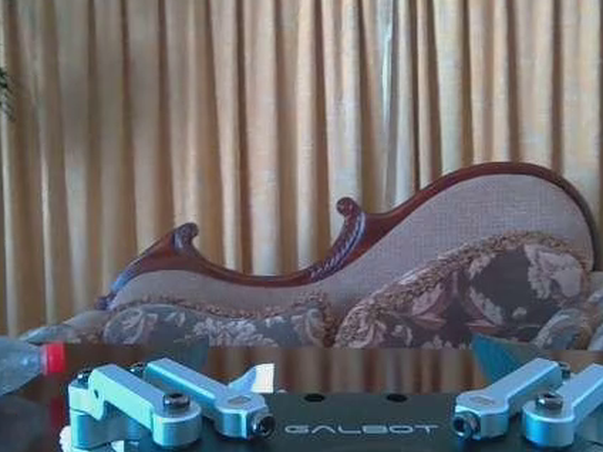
Any idea how far point (471, 41) is from point (602, 63)? Round it. Reply in plain English. The 3D distance between point (471, 41) and point (602, 63) comes to 53 centimeters.
Which has more distance from the camera: point (178, 293) or point (471, 41)? Reply in plain English. In terms of distance to the camera, between point (471, 41) and point (178, 293) the larger belongs to point (471, 41).
what is distance of point (580, 198) to the camera
Round it. Reply in plain English. Along the camera's viewing axis, point (580, 198) is 175 centimeters out.
